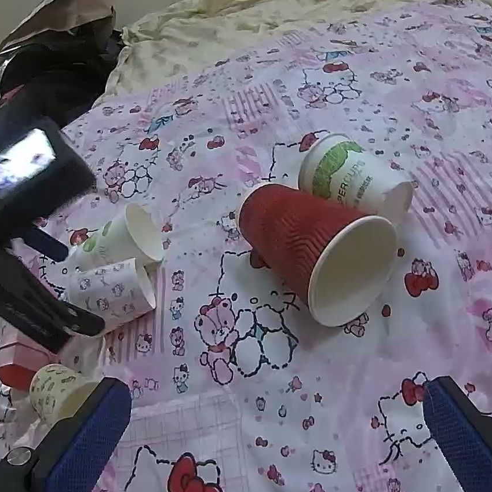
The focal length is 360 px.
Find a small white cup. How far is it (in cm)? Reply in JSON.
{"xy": [337, 171], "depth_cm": 27.9}
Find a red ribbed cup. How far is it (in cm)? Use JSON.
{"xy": [285, 224], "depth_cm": 25.9}
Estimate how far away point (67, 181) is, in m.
0.172
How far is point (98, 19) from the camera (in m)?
0.823
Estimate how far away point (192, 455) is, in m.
0.240
